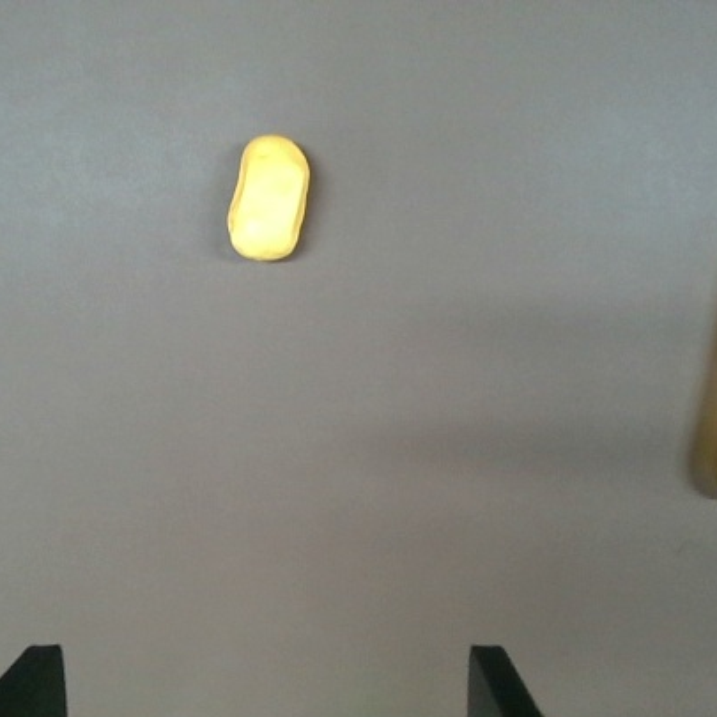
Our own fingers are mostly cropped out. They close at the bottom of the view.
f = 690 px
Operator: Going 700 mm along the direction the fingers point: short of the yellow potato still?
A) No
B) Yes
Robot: A
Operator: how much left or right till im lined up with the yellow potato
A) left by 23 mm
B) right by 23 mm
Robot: A
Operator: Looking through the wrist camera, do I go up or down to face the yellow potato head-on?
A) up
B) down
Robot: A
